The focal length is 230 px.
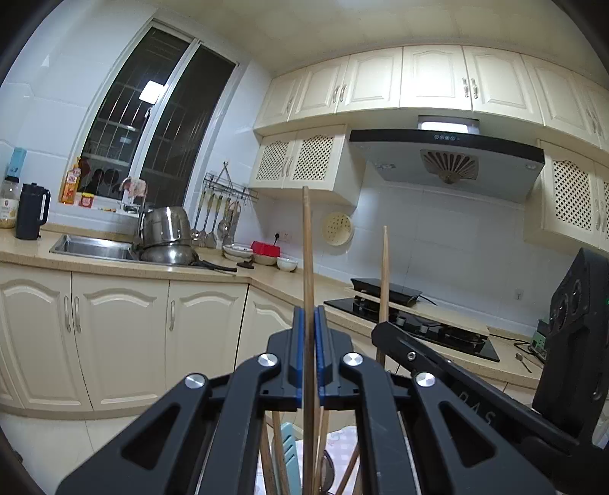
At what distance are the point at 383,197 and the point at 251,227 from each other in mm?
1023

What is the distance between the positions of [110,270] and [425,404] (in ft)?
3.050

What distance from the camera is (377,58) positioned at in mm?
982

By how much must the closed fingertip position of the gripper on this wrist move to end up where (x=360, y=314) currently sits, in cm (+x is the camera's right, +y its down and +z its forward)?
(21.3, 20.4, 76.9)

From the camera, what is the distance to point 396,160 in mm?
1082

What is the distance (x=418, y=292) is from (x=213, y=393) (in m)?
1.095

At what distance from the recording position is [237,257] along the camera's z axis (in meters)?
1.544

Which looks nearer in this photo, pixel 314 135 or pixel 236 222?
pixel 314 135

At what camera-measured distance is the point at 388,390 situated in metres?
0.062

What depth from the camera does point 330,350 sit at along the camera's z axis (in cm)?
8.7

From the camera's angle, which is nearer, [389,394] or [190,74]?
[389,394]

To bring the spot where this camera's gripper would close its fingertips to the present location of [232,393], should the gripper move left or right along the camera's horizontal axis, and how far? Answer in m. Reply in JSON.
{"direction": "left", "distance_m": 0.023}

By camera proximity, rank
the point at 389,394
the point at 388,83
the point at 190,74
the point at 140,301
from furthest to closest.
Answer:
the point at 190,74, the point at 388,83, the point at 140,301, the point at 389,394

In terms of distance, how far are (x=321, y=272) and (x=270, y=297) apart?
59.6 cm

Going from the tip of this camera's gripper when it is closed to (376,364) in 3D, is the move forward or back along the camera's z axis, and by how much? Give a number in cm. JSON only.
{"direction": "back", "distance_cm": 5.5}

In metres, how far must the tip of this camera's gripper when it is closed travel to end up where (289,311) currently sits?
0.899

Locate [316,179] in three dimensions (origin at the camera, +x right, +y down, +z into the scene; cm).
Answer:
(5.5, -43.2, 130.5)

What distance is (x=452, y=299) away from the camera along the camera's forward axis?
107.8 cm

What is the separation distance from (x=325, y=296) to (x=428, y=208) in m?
0.775

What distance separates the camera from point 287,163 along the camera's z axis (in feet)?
4.808

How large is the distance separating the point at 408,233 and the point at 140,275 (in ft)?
4.429

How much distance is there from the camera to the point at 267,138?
64.11 inches

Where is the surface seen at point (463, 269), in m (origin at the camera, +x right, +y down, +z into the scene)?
(0.842, 0.076, 1.059)

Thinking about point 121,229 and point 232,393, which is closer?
point 232,393

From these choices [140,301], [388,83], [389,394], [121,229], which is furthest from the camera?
[121,229]

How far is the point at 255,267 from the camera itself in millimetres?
1498

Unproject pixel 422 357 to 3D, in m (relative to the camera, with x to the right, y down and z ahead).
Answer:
(0.060, 0.053, 0.102)
